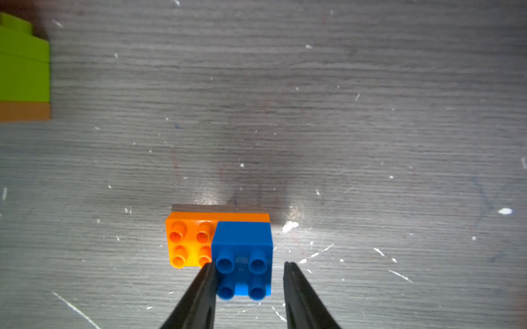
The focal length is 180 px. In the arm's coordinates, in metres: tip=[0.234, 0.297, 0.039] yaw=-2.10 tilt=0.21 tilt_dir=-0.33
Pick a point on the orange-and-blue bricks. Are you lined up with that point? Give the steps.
Orange-and-blue bricks: at (219, 244)
Going straight down, the gripper lands at: (257, 270)
Gap right in the image ~ -0.017 m
Gap up in the image ~ 0.017 m
Image right, in the arm's axes = (cos(yaw), sin(yaw)) = (cos(-2.10), sin(-2.10)) = (-0.505, -0.863)
Image up, in the arm's axes = (-sin(yaw), cos(yaw)) = (0.863, -0.505)
Move = gap right * image right + gap up * image up = -0.017 * (-0.505, -0.863) + 0.017 * (0.863, -0.505) = (0.023, 0.006) m
Goal = tip + move = (0.234, 0.297) + (0.023, 0.006) = (0.257, 0.303) m
Length of the move = sqrt(0.023**2 + 0.006**2) = 0.024 m
Lined up (within 0.02 m)? 0.024 >= 0.02, so no
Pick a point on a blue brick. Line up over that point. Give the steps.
Blue brick: at (242, 236)
Going straight down, the gripper lands at: (257, 270)
Gap right in the image ~ -0.007 m
Gap up in the image ~ 0.018 m
Image right, in the arm's axes = (cos(yaw), sin(yaw)) = (cos(-2.10), sin(-2.10)) = (-0.505, -0.863)
Image up, in the arm's axes = (-sin(yaw), cos(yaw)) = (0.863, -0.505)
Move = gap right * image right + gap up * image up = -0.007 * (-0.505, -0.863) + 0.018 * (0.863, -0.505) = (0.019, -0.003) m
Goal = tip + move = (0.234, 0.297) + (0.019, -0.003) = (0.253, 0.294) m
Length of the move = sqrt(0.019**2 + (-0.003)**2) = 0.019 m
Lined up before moving (within 0.02 m)? 0.019 < 0.02, so yes
